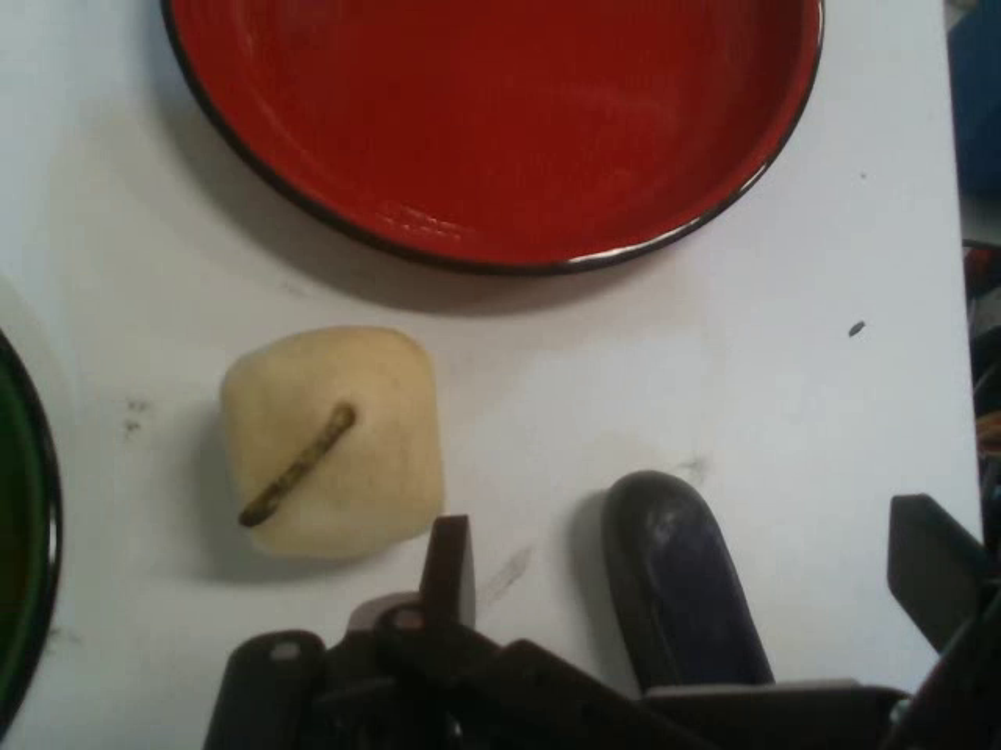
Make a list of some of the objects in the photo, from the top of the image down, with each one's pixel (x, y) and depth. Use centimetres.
- red plate: [488, 135], 36.1 cm
- pale yellow toy fruit: [332, 436], 24.0 cm
- green plate: [30, 499], 28.3 cm
- dark purple eggplant: [678, 596], 29.0 cm

